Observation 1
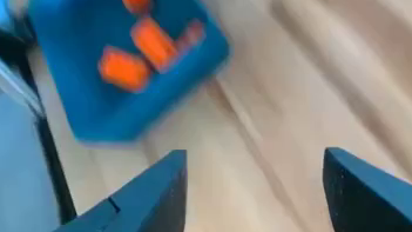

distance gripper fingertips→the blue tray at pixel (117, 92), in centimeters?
Approx. 38.1cm.

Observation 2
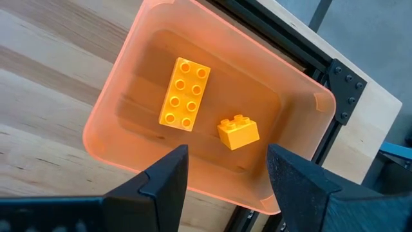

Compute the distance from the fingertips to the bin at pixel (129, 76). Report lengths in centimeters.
Approx. 13.7cm.

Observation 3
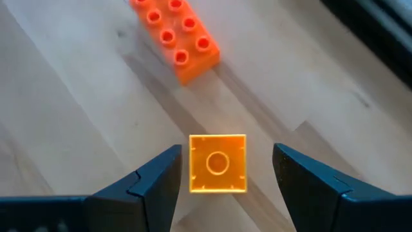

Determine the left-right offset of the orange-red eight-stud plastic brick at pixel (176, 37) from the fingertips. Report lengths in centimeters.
3.2cm to the left.

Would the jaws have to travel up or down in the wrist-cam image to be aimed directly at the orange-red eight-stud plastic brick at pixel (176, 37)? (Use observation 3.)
Up.

